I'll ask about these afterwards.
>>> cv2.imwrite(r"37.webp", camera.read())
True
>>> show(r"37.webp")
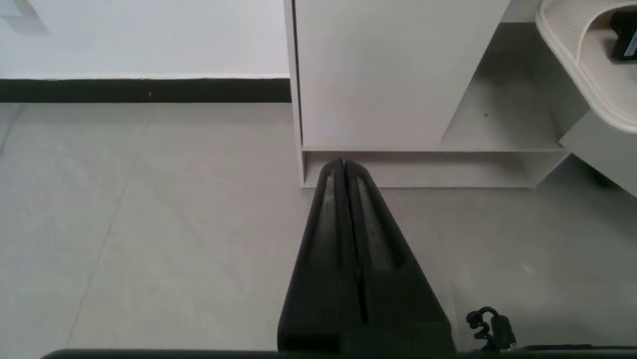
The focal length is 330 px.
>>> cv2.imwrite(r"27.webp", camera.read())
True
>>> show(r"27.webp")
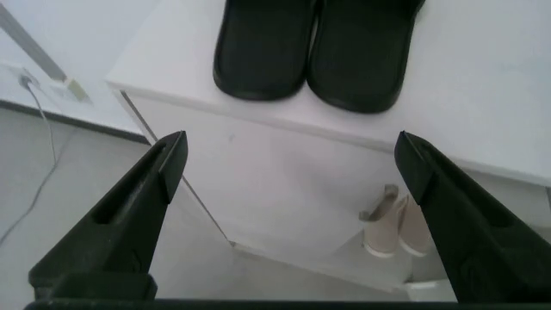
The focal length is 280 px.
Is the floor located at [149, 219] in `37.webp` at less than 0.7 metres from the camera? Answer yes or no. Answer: yes
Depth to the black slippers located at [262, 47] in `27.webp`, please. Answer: 0.243 metres
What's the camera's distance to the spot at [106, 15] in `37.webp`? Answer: 0.533 metres
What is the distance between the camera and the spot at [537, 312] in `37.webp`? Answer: 0.464 metres
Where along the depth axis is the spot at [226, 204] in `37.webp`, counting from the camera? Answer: 0.555 metres
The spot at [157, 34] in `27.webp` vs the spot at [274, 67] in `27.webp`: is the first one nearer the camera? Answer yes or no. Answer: no
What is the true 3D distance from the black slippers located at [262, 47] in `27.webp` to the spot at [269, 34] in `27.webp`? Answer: 0.015 metres
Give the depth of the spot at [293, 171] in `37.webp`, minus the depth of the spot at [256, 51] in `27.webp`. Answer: 0.350 metres
